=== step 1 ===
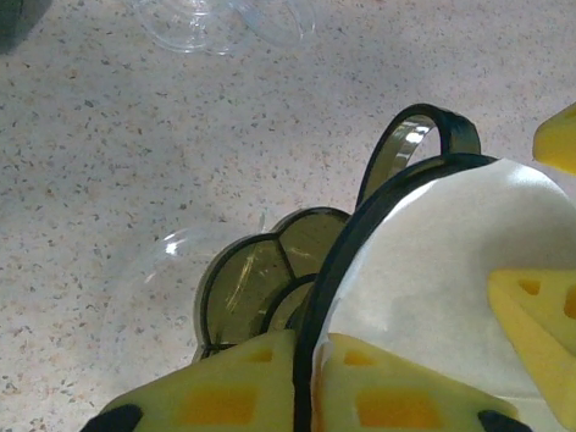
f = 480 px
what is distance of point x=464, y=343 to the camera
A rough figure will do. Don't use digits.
One hundred thirty-three millimetres.

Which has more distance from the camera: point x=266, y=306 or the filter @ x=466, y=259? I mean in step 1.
Point x=266, y=306.

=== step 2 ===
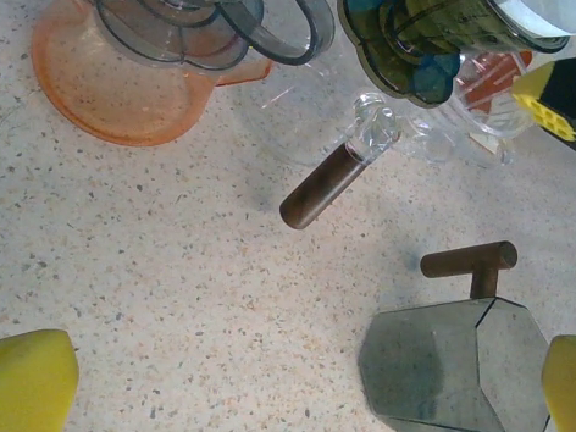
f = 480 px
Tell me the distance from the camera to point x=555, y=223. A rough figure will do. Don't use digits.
Five hundred sixty-one millimetres.

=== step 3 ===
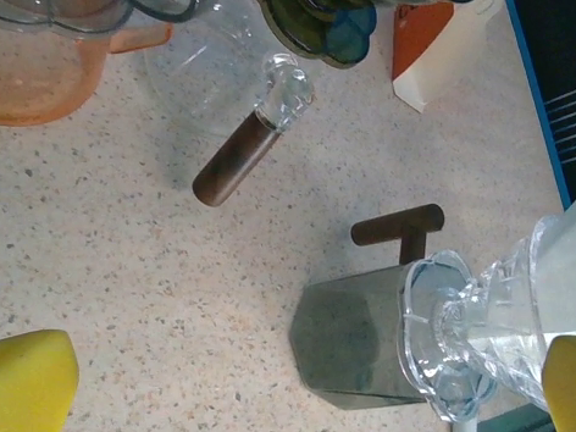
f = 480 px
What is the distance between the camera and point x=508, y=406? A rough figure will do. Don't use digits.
Four hundred seventy-seven millimetres.

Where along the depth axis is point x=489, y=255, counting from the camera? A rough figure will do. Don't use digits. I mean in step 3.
Five hundred thirty-three millimetres.

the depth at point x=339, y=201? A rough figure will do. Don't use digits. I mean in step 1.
Three hundred twenty-four millimetres.

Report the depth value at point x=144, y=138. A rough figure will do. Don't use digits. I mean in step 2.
Two hundred eighty-nine millimetres.

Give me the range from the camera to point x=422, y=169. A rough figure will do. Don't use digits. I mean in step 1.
One hundred one millimetres.

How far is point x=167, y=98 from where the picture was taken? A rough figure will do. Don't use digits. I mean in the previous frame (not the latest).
Three hundred six millimetres.

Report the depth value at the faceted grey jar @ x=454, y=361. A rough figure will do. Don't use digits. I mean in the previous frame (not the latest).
Two hundred eighty-one millimetres.

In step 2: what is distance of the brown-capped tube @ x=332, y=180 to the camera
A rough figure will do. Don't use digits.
Two hundred seventy-seven millimetres.

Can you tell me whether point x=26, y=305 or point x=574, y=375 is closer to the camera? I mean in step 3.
Point x=574, y=375.

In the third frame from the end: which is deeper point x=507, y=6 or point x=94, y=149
Point x=507, y=6.

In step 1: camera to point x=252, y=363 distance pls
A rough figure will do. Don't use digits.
Seventy-nine millimetres.

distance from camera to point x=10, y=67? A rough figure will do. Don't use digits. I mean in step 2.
Two hundred fifty-nine millimetres.

